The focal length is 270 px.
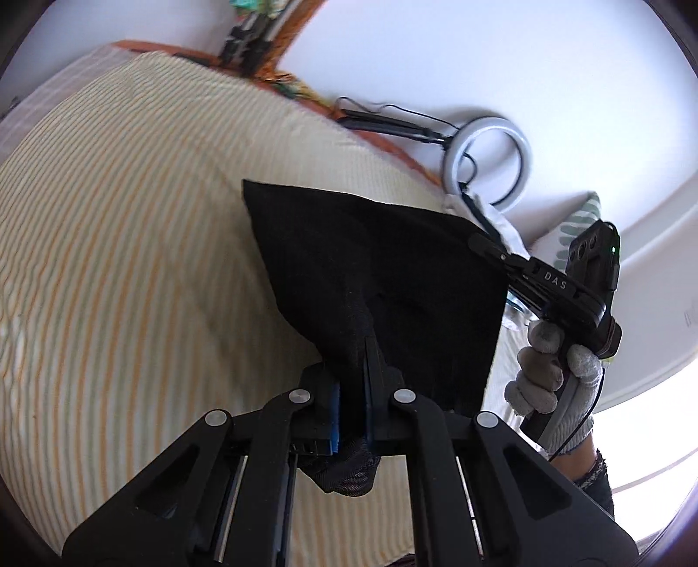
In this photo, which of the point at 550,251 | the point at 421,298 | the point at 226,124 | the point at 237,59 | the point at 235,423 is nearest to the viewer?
the point at 235,423

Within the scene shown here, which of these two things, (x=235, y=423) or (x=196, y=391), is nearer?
(x=235, y=423)

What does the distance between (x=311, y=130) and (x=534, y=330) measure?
338 mm

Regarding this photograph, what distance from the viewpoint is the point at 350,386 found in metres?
0.096

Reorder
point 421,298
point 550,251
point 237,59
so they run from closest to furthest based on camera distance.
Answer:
1. point 421,298
2. point 237,59
3. point 550,251

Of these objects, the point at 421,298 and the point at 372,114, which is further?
the point at 372,114

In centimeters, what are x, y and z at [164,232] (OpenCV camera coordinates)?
(-12.5, -3.1, 14.9)

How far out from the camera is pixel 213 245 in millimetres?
169

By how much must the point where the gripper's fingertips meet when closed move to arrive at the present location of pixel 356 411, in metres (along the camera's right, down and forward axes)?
(0.003, 0.016, -0.037)

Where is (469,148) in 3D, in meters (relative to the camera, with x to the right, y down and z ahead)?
(0.256, -0.278, 0.486)

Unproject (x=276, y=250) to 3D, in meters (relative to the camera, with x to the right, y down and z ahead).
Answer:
(-0.036, -0.014, 0.128)

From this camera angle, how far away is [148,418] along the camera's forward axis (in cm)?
9.8

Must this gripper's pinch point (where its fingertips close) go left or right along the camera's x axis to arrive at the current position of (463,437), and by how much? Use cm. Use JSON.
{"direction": "right", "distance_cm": 3.3}

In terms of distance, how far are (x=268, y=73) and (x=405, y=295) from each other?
1.323 ft

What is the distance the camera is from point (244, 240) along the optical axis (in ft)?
0.615

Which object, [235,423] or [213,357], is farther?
[213,357]

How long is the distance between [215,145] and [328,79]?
0.295 metres

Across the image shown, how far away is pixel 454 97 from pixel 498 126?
0.115m

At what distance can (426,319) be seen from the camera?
15.9cm

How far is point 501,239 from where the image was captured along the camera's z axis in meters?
0.386

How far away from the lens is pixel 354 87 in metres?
0.396

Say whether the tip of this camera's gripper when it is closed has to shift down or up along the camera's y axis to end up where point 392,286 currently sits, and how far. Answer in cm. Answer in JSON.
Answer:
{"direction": "up", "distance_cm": 3.0}

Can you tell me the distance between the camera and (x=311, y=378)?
0.092m

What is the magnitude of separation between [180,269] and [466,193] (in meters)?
0.494

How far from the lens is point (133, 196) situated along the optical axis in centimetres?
14.0

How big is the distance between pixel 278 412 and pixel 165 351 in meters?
0.099

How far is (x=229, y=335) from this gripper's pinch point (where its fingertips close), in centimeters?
7.6
